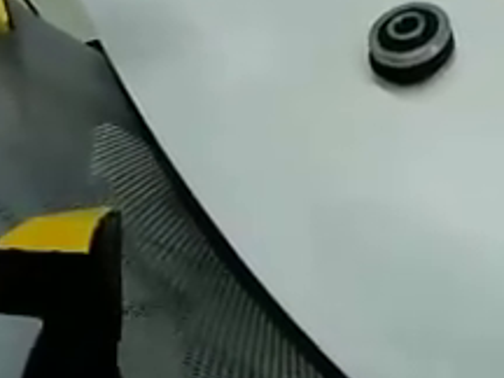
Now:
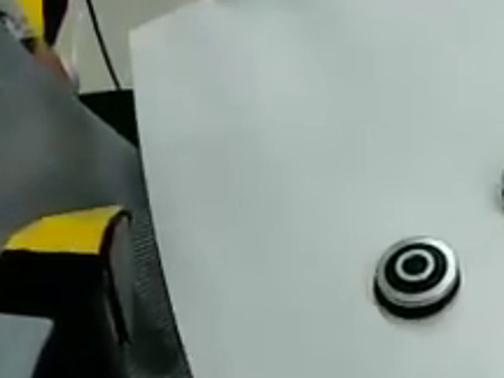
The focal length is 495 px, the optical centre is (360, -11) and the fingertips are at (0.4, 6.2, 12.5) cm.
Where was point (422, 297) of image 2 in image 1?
[418, 54]
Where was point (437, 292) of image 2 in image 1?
[432, 47]
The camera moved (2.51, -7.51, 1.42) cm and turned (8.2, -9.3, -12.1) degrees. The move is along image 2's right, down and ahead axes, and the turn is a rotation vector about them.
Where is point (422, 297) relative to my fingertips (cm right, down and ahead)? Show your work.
Match in image 1: (418, 54)
Lens distortion: too large to triangulate
Estimated depth ≈ 19.9 cm
Right of the camera ≈ 2.9 cm
Down from the camera ≈ 14.5 cm
Offset = (right, down, depth) - fingertips = (2.9, 14.5, 19.9) - (0.4, 6.2, 12.5) = (2.5, 8.3, 7.4) cm
Between the fingers? no
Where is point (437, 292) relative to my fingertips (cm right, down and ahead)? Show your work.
Match in image 1: (432, 47)
Lens distortion: too large to triangulate
Estimated depth ≈ 20.0 cm
Right of the camera ≈ 3.6 cm
Down from the camera ≈ 14.3 cm
Offset = (right, down, depth) - fingertips = (3.6, 14.3, 20.0) - (0.4, 6.2, 12.5) = (3.2, 8.1, 7.5) cm
Between the fingers? no
